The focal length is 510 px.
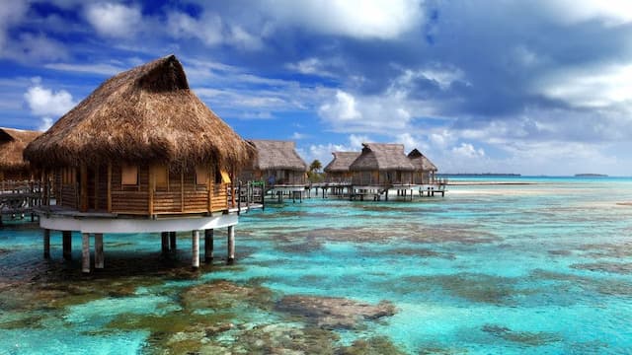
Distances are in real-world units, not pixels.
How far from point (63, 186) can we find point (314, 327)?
1142 centimetres

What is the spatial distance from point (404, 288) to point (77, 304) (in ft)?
27.6

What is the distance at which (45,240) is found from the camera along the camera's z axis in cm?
1800

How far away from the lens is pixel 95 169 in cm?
1511

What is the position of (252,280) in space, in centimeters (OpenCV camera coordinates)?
(-186, 301, 1491)

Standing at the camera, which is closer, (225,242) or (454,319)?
(454,319)

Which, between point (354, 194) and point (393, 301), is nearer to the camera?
point (393, 301)

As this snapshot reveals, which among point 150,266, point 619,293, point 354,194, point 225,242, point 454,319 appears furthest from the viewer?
point 354,194

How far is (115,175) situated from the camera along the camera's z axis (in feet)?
48.9

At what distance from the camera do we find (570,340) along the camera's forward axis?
10297 mm

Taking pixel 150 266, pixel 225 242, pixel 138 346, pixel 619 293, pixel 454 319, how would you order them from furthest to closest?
pixel 225 242 > pixel 150 266 > pixel 619 293 > pixel 454 319 > pixel 138 346

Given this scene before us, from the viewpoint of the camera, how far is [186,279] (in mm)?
14930

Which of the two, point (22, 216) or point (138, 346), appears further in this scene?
point (22, 216)

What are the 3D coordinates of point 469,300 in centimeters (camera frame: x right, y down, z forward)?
(392, 314, 1303)

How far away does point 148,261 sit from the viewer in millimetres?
17641

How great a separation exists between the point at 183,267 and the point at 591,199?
58.1 meters

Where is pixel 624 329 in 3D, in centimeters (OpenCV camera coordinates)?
(656, 324, 1085)

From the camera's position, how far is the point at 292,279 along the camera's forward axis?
15188 millimetres

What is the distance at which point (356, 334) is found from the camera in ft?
33.3

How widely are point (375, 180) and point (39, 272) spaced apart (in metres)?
41.0

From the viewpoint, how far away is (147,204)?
14.5 meters

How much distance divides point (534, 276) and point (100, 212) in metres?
13.2

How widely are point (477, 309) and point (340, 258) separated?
23.7 feet
